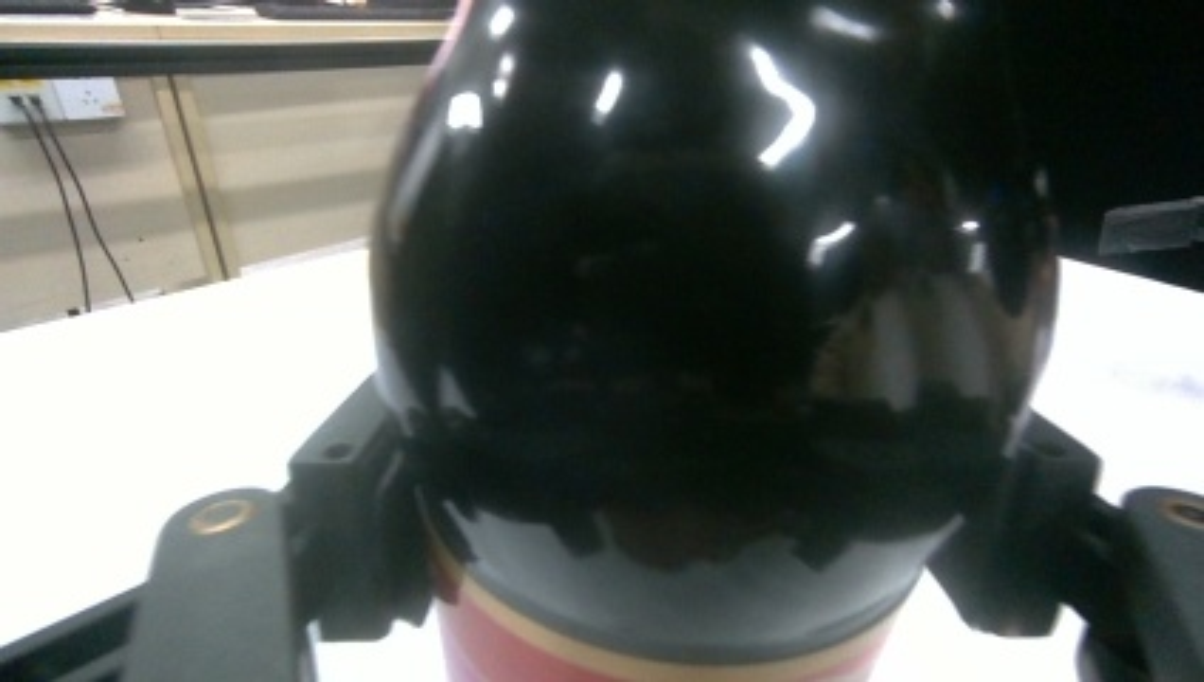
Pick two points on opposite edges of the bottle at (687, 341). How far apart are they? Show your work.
Physical size ≈ 6.8 cm
Endpoints: (379, 341), (1046, 341)
Apparent size = 1046 - 379 = 667 px
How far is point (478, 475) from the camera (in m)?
0.063
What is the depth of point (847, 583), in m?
0.064
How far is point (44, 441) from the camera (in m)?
0.258
